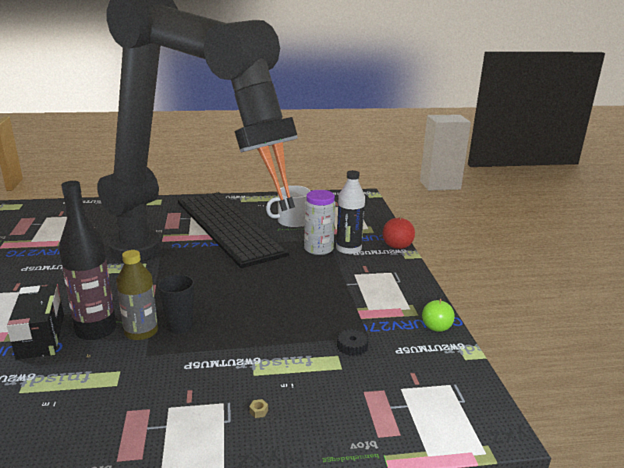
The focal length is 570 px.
Calculate the distance from the spot at pixel (426, 267) to the box located at (36, 321). Use a full sentence.
Answer: distance from the spot at pixel (426, 267) to the box located at (36, 321) is roughly 83.9 centimetres
Checking: how far is the mug located at (294, 214) from my camera right now? Use a full sentence.
Answer: From the viewpoint of this photo, the mug located at (294, 214) is 152.4 centimetres away.
Less than 200 centimetres between the lens and the gear located at (352, 342)?
Answer: yep
How far into the scene is the bottle located at (85, 270), counting from the camera? Use a full sentence.
Answer: The bottle located at (85, 270) has a depth from the camera of 101.4 centimetres.
How far is the box located at (36, 321) from me, looking through this camera? Use a full sentence.
Answer: The box located at (36, 321) appears at a camera distance of 100.0 centimetres.
Can you tell if the spot at pixel (426, 267) is more than 240 centimetres away from the camera?
Answer: nope
Can you see whether the spot at pixel (230, 61) or the spot at pixel (262, 230) is farther from the camera? Use a full sentence.
Answer: Between the spot at pixel (262, 230) and the spot at pixel (230, 61), the one that lies farther from the camera is the spot at pixel (262, 230).
If you stretched a string from the gear located at (352, 342) straight to the spot at pixel (122, 74), how long would it be? Use a full sentence.
Answer: Measured point to point, the gear located at (352, 342) and the spot at pixel (122, 74) are 69.5 centimetres apart.
